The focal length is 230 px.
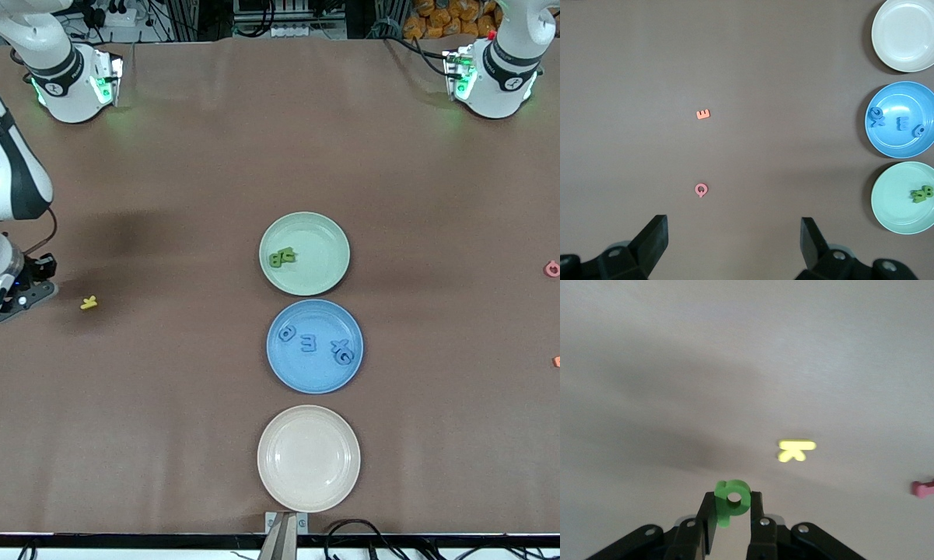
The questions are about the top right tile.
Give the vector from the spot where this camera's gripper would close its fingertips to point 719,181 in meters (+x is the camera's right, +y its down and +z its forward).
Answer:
(-0.069, 0.045, 0.455)

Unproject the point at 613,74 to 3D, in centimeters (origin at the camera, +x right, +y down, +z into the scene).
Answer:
(-36.0, -18.2, 59.8)

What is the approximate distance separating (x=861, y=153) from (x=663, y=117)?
0.543 m

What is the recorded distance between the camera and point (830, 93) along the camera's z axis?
1.960ft

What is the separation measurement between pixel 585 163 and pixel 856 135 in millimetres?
744

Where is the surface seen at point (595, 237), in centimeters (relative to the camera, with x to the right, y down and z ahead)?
(-43.3, 27.0, 63.5)

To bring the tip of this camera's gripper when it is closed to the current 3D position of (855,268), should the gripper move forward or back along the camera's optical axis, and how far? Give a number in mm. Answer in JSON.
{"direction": "back", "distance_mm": 64}

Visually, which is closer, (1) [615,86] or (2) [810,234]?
(2) [810,234]

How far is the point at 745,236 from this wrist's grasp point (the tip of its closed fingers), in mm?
508

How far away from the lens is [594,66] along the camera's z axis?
1.958 feet

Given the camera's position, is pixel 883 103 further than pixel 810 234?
Yes

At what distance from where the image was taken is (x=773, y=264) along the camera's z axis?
63.6 centimetres

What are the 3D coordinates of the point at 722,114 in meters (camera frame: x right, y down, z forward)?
(-0.071, -0.074, 0.604)

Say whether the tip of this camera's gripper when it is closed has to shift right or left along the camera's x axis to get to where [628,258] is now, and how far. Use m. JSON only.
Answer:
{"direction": "left", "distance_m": 0.046}

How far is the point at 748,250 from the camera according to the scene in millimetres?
634

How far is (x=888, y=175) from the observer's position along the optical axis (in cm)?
60.3

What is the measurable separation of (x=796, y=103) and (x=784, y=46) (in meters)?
0.152

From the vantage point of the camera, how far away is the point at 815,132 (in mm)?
606

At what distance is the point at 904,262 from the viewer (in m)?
0.633

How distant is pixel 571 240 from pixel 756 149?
22.97 inches

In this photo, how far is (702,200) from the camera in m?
0.623

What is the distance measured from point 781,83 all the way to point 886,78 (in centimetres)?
27.7

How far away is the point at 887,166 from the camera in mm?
612

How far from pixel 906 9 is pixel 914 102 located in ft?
0.770
